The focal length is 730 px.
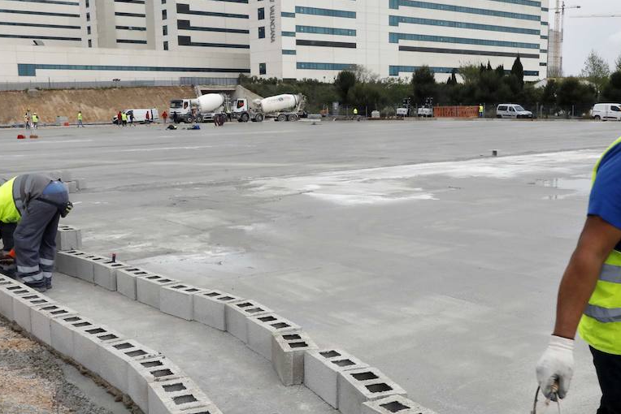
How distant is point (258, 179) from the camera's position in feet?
55.2

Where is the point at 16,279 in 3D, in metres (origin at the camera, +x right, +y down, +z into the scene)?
(-3.04, 0.76, 7.68)

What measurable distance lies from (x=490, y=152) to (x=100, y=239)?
17.3 m

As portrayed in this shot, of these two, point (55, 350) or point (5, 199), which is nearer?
point (55, 350)

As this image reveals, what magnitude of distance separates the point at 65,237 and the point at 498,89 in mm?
67096

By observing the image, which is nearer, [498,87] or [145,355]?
[145,355]

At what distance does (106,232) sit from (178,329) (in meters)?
4.89

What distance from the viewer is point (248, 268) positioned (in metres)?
8.18

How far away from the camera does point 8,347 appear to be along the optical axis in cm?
588

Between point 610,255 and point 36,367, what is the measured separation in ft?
14.5

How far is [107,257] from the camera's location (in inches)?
334

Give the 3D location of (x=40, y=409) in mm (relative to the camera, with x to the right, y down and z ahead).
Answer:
(-1710, 1288, 4643)

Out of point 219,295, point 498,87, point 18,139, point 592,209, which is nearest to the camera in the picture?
point 592,209

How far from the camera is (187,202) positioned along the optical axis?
13439 millimetres

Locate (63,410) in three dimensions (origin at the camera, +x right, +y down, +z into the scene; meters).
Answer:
(-1.58, 1.31, 4.70)

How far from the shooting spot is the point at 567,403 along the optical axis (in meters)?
4.31

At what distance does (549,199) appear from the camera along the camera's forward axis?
13.0 metres

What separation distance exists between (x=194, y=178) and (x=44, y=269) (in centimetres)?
985

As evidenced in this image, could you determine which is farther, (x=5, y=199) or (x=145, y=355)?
(x=5, y=199)

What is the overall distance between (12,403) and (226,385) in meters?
1.34

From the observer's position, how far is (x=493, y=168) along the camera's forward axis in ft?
62.2

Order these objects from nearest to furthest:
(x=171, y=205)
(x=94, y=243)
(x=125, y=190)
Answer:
(x=94, y=243) → (x=171, y=205) → (x=125, y=190)

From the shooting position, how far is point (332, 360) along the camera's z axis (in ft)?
15.2
